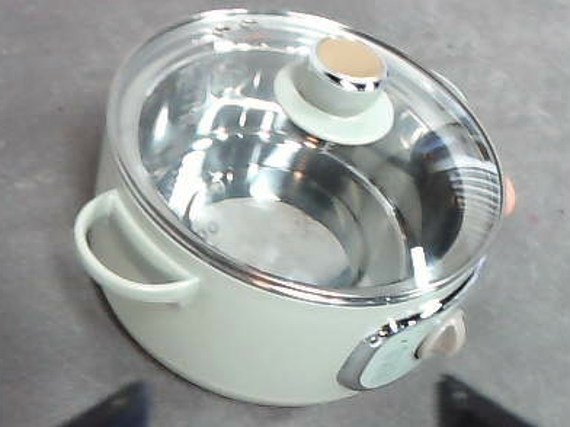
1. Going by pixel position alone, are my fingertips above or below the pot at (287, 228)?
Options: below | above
below
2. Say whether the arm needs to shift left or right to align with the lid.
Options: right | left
right
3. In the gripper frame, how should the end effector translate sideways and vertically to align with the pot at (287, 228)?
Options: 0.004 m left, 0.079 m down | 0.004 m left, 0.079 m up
0.004 m left, 0.079 m down
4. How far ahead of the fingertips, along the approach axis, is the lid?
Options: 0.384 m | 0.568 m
0.384 m
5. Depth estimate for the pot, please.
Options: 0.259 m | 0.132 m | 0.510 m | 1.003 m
0.510 m
